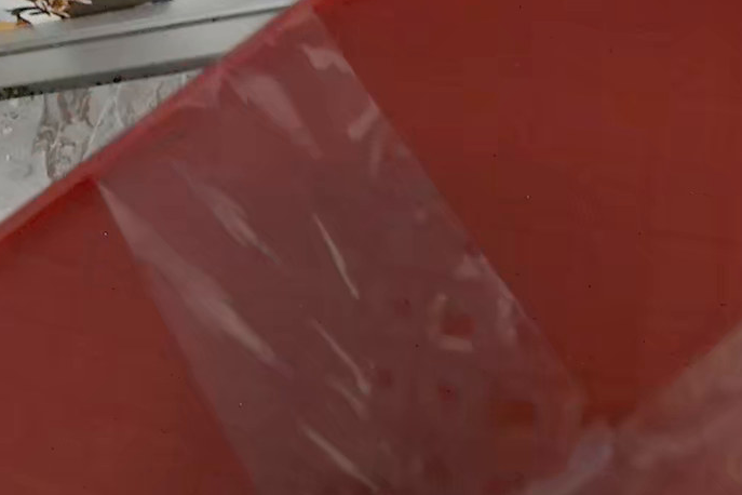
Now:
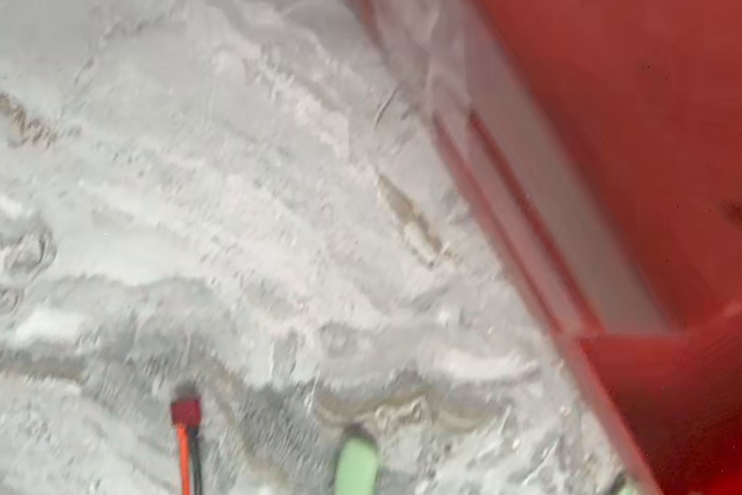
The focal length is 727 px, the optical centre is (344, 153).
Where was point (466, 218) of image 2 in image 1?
out of view
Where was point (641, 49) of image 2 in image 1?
out of view
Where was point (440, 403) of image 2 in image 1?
out of view
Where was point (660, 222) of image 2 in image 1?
out of view
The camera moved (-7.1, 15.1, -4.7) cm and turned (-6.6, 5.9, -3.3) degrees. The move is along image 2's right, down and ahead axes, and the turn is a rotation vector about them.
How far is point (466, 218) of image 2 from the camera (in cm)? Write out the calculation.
In image 1: out of view, so can't triangulate
Estimated depth ≈ 34.5 cm
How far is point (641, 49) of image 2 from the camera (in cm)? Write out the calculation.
In image 1: out of view, so can't triangulate
Estimated depth ≈ 12.6 cm
